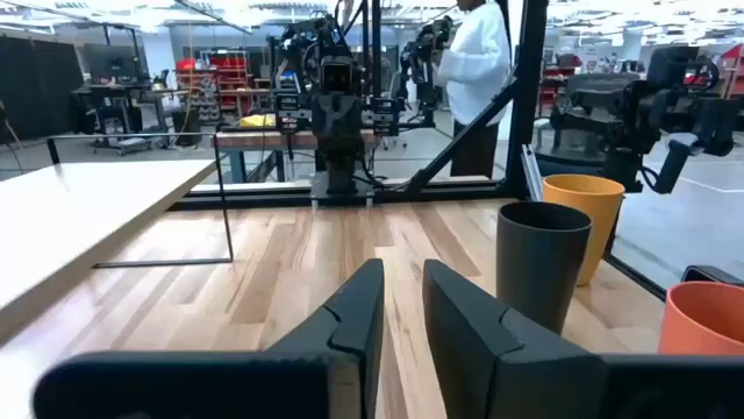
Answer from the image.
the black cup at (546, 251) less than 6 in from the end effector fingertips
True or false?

False.

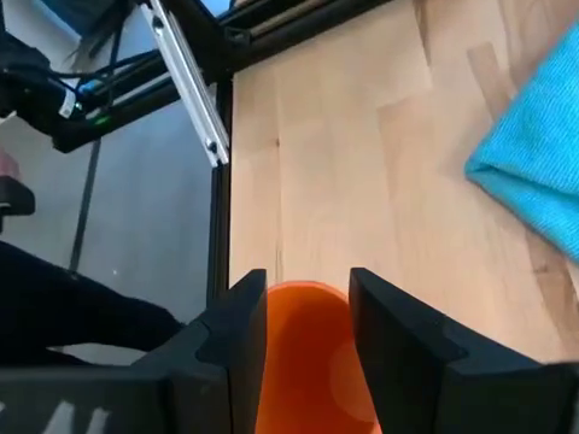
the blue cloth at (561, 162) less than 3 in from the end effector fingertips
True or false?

False.

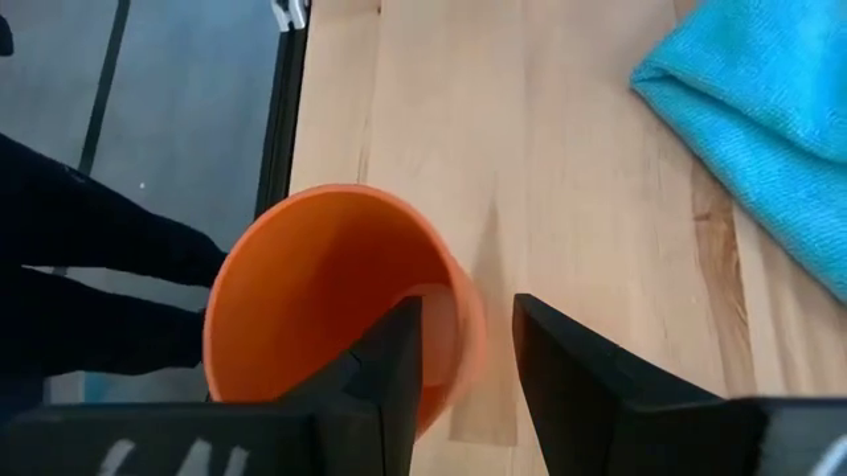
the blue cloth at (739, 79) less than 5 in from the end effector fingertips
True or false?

False.

